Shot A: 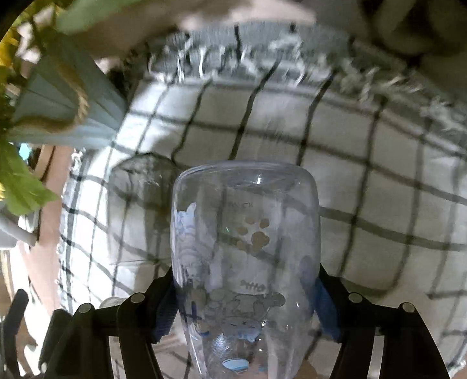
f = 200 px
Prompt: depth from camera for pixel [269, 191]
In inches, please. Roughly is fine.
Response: Around 3in

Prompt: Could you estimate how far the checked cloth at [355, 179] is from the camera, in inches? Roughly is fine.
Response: Around 6in

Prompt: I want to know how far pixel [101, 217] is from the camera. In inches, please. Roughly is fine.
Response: Around 9in

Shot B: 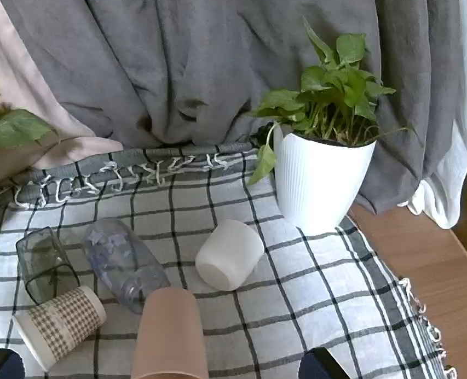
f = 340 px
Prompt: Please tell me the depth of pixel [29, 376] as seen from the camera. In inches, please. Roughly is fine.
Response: Around 11in

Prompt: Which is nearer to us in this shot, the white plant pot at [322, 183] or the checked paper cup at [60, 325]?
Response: The checked paper cup

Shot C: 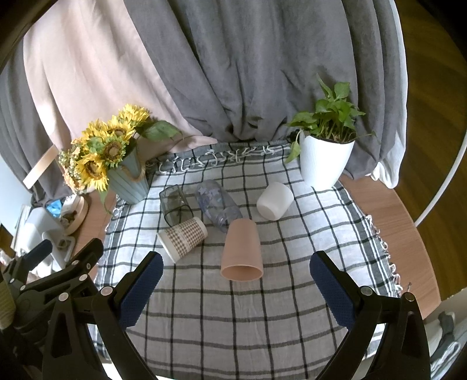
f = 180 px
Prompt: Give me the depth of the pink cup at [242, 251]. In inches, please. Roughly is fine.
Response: Around 11in

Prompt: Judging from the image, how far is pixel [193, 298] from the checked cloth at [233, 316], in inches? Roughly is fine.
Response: Around 3in

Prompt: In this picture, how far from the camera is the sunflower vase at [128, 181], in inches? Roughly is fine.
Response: Around 17in

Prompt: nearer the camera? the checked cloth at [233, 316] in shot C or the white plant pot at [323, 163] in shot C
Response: The checked cloth

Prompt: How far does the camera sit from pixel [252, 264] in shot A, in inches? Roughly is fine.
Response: Around 3in

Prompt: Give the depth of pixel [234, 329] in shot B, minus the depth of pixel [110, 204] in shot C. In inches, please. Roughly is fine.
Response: -6in

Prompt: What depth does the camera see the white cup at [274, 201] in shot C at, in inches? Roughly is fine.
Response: Around 14in

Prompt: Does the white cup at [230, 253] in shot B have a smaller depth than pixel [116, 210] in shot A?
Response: No

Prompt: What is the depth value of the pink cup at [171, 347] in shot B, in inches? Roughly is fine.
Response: Around 11in

